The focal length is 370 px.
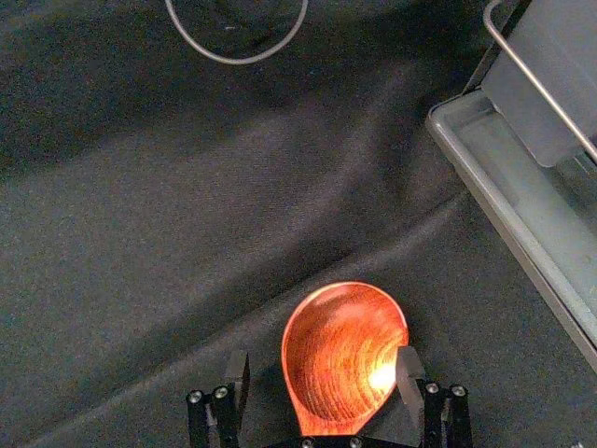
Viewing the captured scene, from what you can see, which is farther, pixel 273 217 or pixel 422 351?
pixel 273 217

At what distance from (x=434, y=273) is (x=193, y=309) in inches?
5.52

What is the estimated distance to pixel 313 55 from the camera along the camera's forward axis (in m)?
0.26

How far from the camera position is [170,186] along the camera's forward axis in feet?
0.77

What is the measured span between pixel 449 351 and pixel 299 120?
0.17m

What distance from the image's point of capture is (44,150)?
0.24m

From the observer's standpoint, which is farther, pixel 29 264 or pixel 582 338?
pixel 29 264

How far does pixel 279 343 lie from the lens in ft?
0.66

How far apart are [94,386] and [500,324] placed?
0.740 ft

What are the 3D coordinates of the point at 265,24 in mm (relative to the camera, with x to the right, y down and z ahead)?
(-24, -150, 273)

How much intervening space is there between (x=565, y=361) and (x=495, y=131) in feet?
0.45

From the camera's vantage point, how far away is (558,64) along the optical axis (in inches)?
6.32

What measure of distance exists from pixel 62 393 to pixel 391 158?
0.771 ft

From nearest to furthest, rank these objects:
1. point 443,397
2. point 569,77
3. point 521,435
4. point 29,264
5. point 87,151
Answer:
point 443,397 → point 569,77 → point 521,435 → point 29,264 → point 87,151

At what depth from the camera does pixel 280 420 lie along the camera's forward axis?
0.620 ft

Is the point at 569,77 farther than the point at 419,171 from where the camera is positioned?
No

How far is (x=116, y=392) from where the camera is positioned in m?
0.20

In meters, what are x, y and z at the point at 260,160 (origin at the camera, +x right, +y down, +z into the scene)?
(-0.024, -0.042, 0.239)

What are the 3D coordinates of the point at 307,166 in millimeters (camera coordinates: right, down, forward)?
(6, -38, 238)

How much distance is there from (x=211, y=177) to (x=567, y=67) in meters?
0.19

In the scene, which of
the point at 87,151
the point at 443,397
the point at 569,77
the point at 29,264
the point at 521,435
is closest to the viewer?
the point at 443,397

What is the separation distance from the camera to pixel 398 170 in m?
0.23

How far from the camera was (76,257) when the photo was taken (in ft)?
0.72
